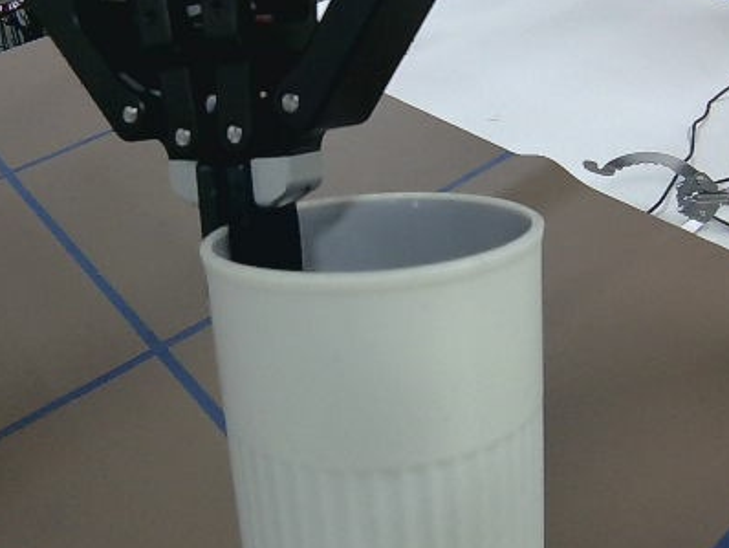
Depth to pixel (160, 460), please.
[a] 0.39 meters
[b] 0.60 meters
[b]
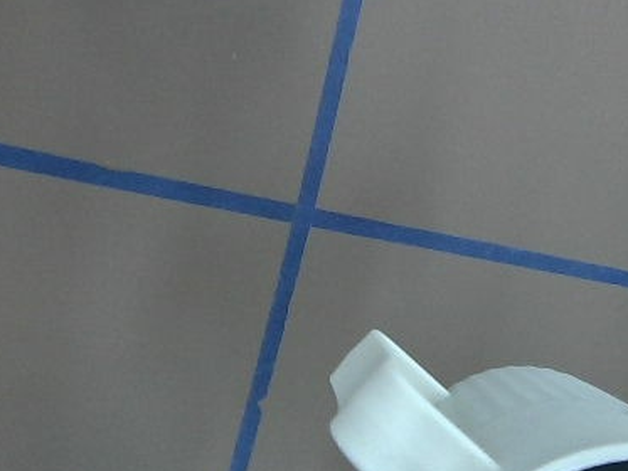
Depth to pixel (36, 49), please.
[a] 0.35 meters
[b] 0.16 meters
[a]
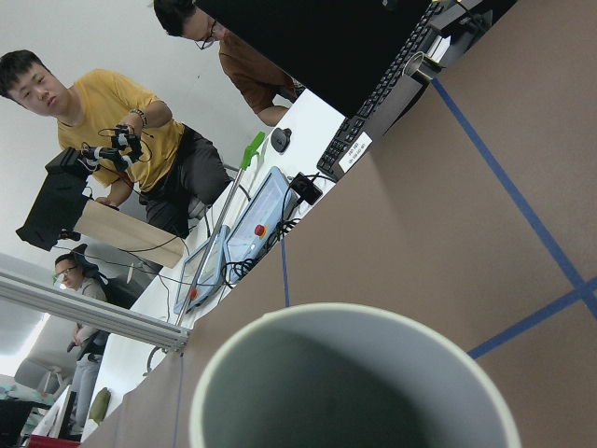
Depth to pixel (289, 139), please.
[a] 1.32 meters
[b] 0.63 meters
[a]
